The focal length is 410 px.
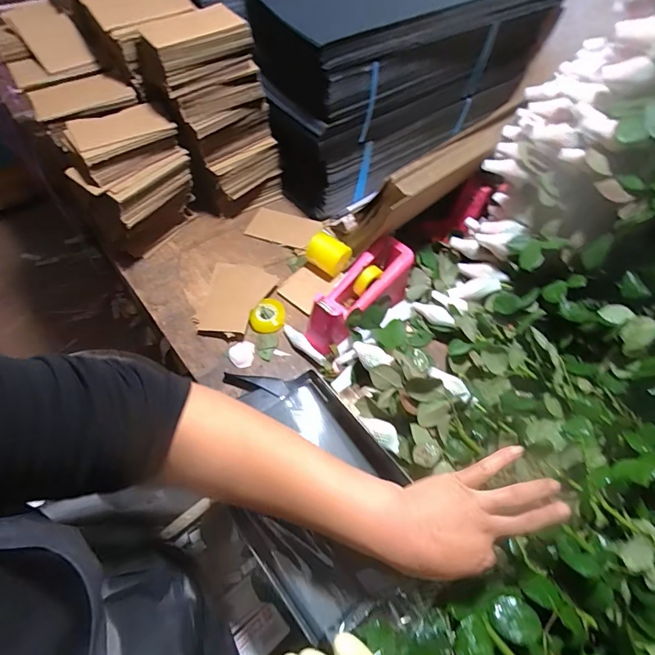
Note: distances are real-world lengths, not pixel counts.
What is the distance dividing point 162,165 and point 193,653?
2.002ft

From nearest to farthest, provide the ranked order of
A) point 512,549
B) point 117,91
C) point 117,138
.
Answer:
point 512,549, point 117,138, point 117,91

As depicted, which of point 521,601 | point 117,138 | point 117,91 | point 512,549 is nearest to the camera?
point 521,601

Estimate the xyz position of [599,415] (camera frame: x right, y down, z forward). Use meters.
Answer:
(0.382, 0.124, 0.571)

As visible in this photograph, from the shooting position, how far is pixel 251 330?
657 millimetres

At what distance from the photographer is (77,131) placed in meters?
0.58

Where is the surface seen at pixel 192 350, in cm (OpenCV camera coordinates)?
(-21.5, 3.6, 64.8)

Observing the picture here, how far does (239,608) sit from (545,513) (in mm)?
351

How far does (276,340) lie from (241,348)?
5.6 cm

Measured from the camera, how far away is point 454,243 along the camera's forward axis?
2.313 ft

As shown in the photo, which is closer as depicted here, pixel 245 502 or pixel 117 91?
pixel 245 502

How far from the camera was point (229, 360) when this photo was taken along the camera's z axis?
0.64 m

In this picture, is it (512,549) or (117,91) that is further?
(117,91)

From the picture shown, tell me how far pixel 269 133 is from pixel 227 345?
0.39 m

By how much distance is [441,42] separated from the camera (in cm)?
63.0

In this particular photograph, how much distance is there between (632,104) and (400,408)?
0.45 meters

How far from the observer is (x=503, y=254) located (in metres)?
0.62

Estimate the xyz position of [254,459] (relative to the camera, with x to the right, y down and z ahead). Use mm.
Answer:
(-58, 105, 321)

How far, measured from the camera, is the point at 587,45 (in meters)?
0.55

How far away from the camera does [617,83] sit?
48.0 cm

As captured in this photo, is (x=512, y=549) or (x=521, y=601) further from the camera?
(x=512, y=549)

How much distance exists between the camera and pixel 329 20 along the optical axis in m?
0.78

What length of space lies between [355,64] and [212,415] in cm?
52.8
